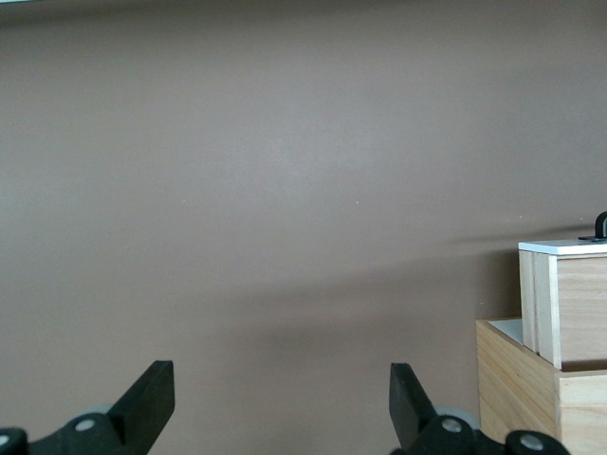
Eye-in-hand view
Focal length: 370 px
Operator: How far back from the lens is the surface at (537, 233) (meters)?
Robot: 0.576m.
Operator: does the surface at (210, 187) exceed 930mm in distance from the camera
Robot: Nope.
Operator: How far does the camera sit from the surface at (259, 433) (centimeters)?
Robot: 60.9cm.
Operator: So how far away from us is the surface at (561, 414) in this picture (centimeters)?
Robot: 38.8cm.
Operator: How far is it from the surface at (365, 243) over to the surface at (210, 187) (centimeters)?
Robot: 26.1cm.
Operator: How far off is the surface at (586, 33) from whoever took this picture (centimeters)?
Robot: 55.4cm.
